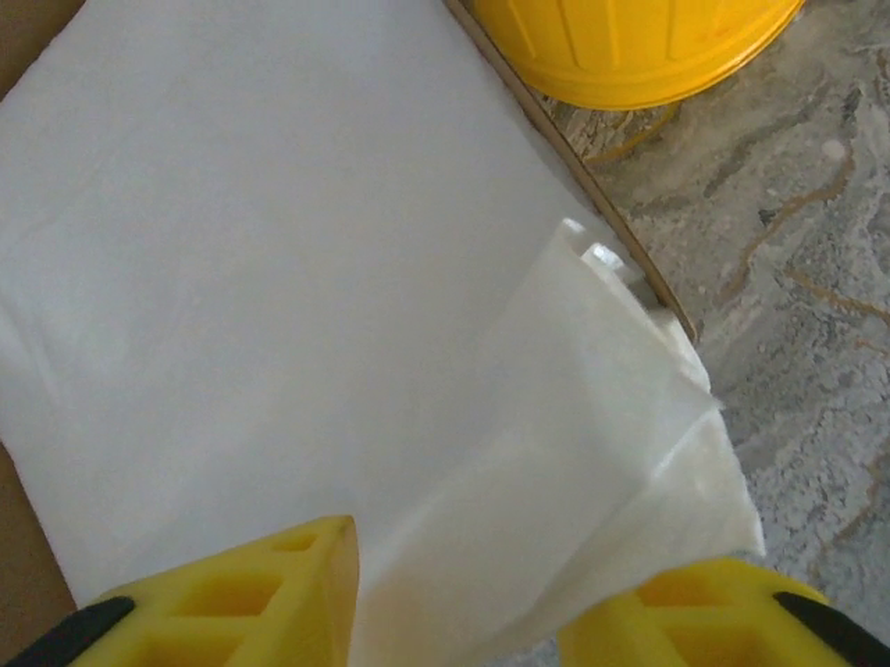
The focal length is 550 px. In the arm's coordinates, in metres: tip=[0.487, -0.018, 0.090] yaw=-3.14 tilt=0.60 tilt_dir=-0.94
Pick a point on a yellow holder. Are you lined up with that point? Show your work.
Yellow holder: at (626, 42)
Going straight down, the gripper lands at: (507, 490)
Error right in the image ≈ 0.029 m
Error up in the image ≈ 0.094 m
Image right, in the arm's axes = (cos(yaw), sin(yaw)) = (cos(-3.14), sin(-3.14)) = (-1.000, -0.002)
Image up, in the arm's axes = (-sin(yaw), cos(yaw)) = (0.002, -1.000)
Move = error right * image right + error up * image up = 0.029 * (-1.000, -0.002) + 0.094 * (0.002, -1.000) = (-0.029, -0.094) m
New position = tip + move = (0.487, -0.018) + (-0.029, -0.094) = (0.458, -0.112) m
Length of the move = sqrt((-0.029)^2 + (-0.094)^2) = 0.098 m
Lined up (within 0.02 m)? 0.098 >= 0.02, so no
